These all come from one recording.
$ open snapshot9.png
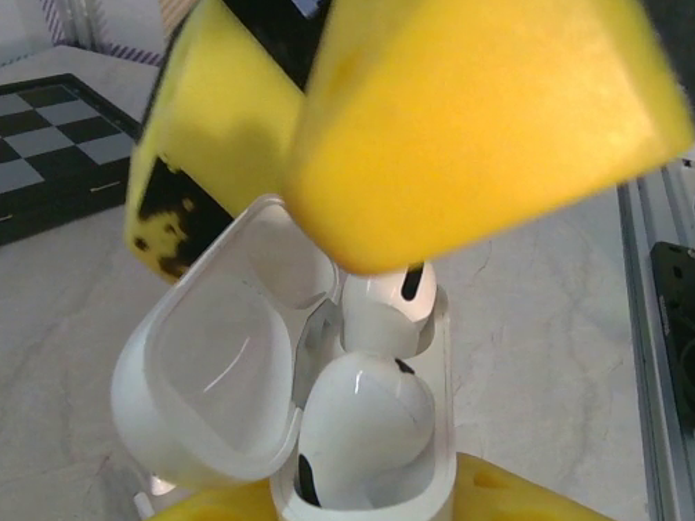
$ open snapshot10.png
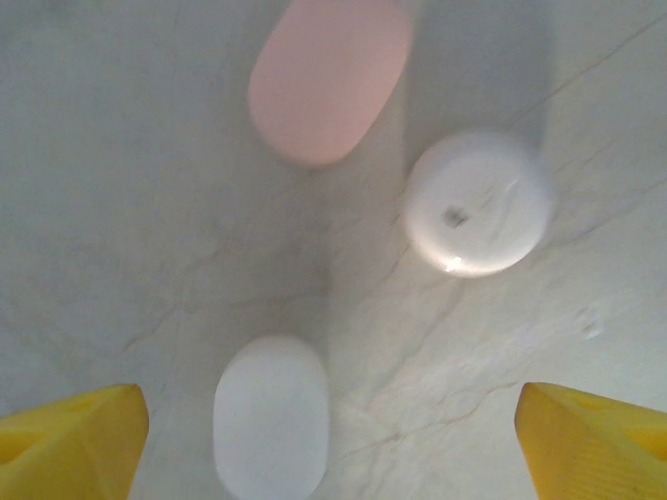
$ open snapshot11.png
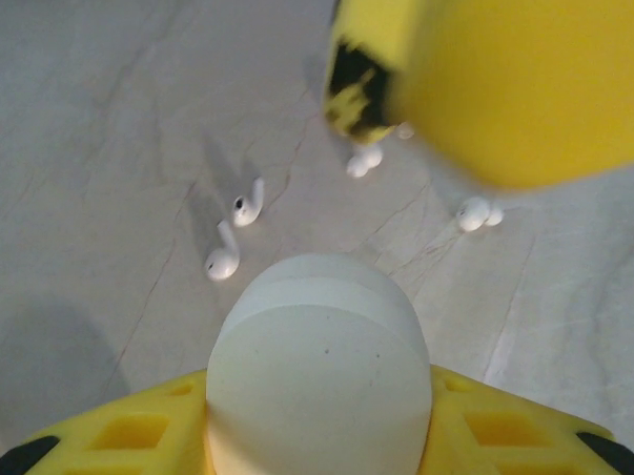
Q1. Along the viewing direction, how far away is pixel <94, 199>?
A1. 223mm

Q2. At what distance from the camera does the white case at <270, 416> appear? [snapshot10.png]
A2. 139mm

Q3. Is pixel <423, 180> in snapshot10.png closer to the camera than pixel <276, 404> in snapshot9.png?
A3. No

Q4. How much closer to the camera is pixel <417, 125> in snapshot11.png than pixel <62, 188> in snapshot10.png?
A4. 119mm

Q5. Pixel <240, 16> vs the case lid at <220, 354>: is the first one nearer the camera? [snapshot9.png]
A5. No

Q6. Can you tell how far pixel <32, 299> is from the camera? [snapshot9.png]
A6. 366mm

